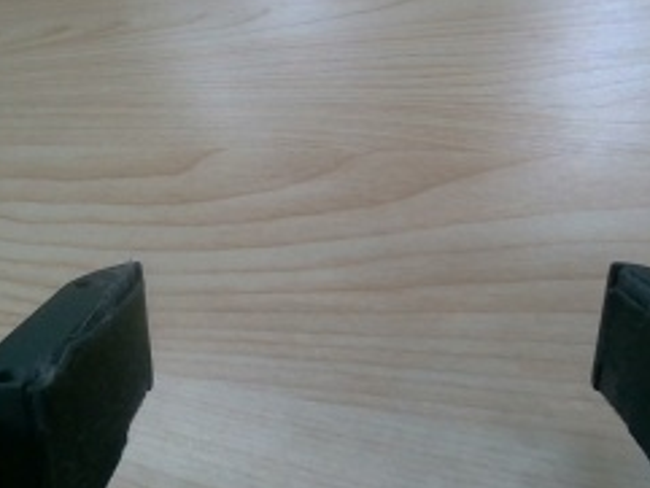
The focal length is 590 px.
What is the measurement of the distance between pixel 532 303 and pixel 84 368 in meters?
0.102

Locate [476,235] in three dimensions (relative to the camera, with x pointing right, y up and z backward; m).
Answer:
(0.040, 0.002, -0.155)

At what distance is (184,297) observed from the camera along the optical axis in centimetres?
16.5

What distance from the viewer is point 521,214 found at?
0.514 ft

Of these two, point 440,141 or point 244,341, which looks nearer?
point 244,341

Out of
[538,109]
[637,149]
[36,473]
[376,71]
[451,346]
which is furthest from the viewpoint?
[376,71]

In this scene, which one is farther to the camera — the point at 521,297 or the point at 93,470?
the point at 521,297

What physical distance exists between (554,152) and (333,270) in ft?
0.239

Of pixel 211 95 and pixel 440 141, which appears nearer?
pixel 440 141

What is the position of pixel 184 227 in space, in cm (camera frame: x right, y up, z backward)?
(-4.4, 0.5, -18.4)

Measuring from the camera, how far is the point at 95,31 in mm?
301

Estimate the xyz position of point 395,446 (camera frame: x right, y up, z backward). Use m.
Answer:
(0.015, -0.043, -0.122)

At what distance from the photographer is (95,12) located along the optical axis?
31.9cm

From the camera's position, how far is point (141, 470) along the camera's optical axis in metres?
0.132

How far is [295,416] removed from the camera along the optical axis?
0.434ft

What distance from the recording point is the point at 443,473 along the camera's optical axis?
0.116 m

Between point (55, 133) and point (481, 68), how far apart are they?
0.170m

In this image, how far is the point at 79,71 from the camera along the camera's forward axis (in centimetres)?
27.6

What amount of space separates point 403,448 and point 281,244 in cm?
7.1

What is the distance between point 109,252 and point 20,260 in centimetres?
3.4

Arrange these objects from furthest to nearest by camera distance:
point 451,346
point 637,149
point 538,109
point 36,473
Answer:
point 538,109, point 637,149, point 451,346, point 36,473

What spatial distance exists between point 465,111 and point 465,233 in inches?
2.08

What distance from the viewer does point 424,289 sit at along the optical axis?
147 mm
